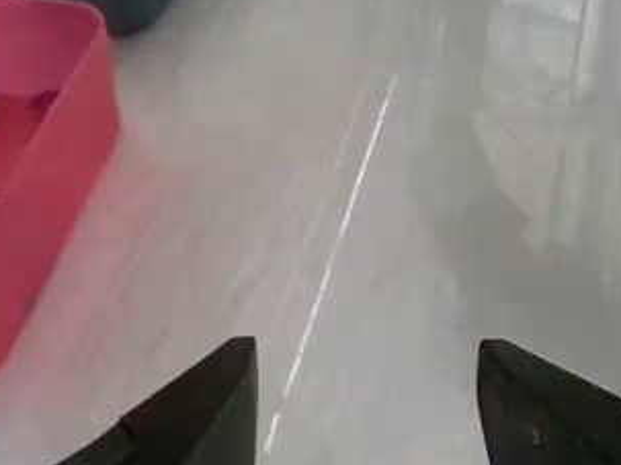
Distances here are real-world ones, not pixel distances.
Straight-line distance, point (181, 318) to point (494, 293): 14.5 centimetres.
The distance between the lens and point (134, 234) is 33.0 centimetres.
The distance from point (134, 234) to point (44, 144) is 6.5 centimetres.
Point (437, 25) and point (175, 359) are 25.2 centimetres apart.
